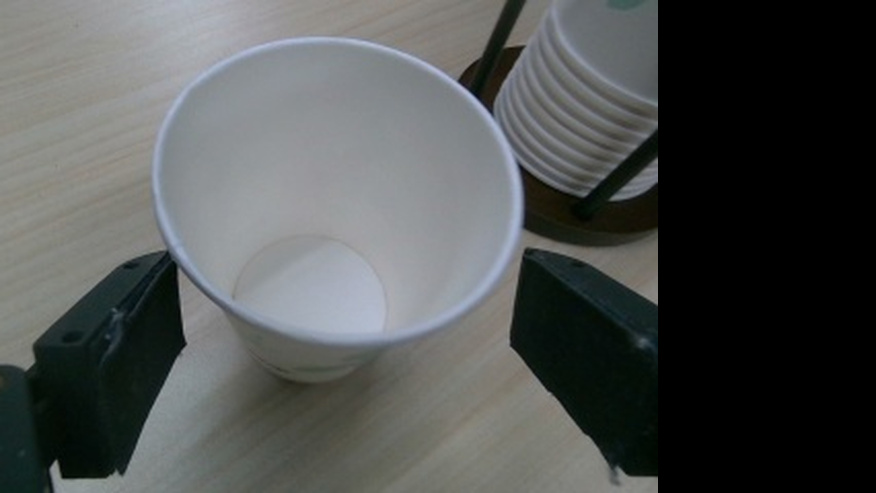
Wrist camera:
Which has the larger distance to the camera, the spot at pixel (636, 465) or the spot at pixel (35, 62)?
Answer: The spot at pixel (35, 62) is the farther one.
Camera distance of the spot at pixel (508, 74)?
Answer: 189 mm, roughly.
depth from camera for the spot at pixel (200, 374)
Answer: Approximately 142 mm.
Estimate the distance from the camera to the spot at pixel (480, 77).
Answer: Approximately 185 mm.
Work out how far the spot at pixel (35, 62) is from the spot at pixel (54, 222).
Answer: I get 91 mm.
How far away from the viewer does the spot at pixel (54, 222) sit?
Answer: That's 161 mm.
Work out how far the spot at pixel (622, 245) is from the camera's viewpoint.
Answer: I'd estimate 186 mm.
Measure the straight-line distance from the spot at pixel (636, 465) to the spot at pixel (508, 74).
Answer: That's roughly 162 mm.
